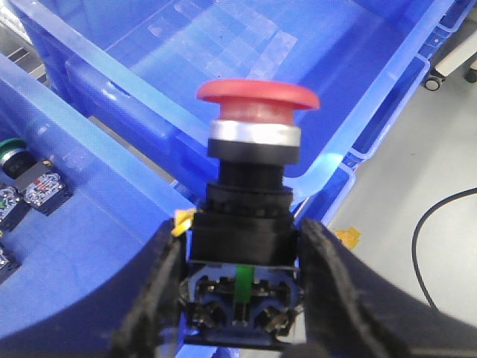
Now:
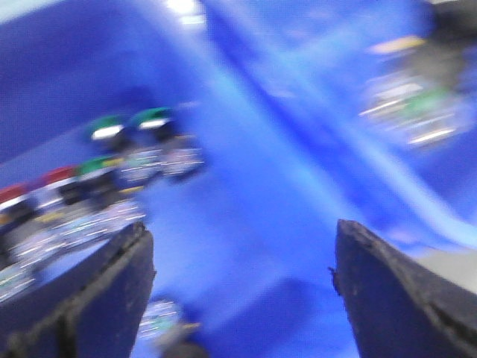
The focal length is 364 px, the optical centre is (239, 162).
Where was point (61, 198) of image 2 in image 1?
out of view
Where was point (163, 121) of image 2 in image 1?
[9, 154]
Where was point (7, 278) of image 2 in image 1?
out of view
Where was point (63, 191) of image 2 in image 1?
out of view
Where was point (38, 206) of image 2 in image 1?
out of view
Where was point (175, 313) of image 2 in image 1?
hidden
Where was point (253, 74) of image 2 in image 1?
[74, 85]
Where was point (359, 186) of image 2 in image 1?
[203, 170]
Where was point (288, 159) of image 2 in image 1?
[108, 165]
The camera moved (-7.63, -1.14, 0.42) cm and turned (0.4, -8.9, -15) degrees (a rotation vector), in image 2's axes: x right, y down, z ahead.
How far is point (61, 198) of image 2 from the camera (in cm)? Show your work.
Match in image 1: out of view, so can't triangulate
Depth ≈ 34.6 cm
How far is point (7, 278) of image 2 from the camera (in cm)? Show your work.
Match in image 1: out of view, so can't triangulate
Depth ≈ 31.4 cm
